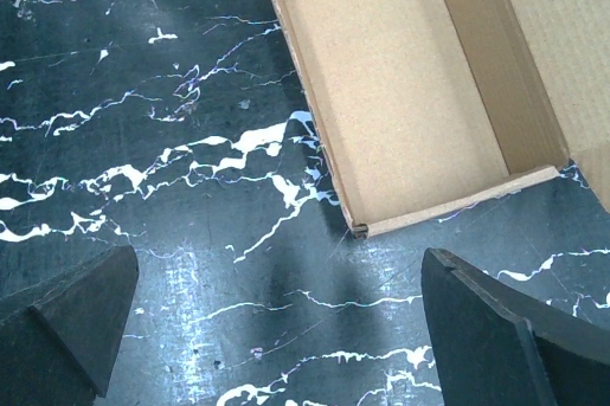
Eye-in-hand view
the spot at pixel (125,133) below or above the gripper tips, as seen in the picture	Above.
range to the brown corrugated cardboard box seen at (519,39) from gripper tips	16.6 centimeters.
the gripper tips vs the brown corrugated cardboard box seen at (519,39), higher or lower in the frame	Lower.
